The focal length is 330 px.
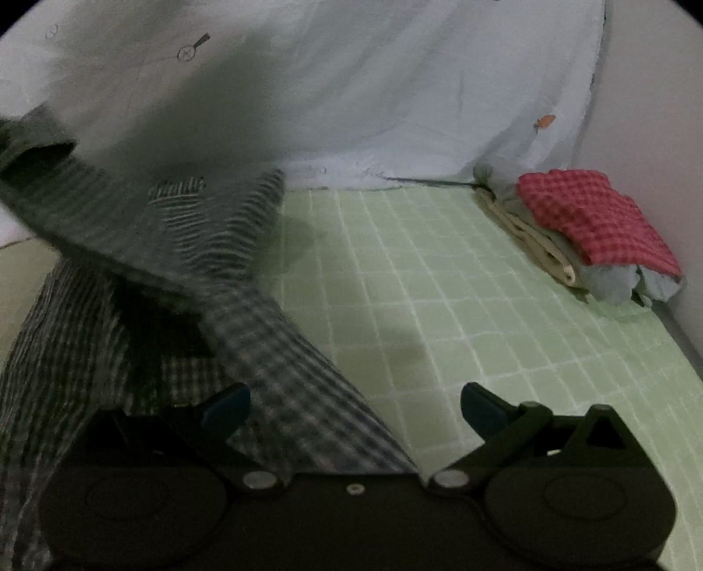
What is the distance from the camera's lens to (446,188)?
0.539 m

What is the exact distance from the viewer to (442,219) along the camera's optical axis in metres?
0.449

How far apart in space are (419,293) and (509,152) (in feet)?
1.239

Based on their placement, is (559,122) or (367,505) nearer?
(367,505)

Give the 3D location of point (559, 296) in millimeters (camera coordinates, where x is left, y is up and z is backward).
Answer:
(-244, 12, -345)

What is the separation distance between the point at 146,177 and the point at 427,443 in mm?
529

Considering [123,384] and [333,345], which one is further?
[333,345]

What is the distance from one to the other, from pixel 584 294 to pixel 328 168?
0.425m

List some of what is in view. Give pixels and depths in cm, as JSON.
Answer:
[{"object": "green grid bedsheet", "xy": [439, 307], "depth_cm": 30.9}]

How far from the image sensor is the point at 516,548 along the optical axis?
0.036 meters

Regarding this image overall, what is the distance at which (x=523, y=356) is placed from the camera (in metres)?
0.270

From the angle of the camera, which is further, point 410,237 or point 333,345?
point 410,237

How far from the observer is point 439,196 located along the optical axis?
20.08 inches

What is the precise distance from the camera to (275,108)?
40.5 centimetres

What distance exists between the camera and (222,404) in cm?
10.3

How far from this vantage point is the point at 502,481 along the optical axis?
5.2 centimetres

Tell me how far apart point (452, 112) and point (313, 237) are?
32.3 cm

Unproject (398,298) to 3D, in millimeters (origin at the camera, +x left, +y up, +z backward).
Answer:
(-38, 8, -314)
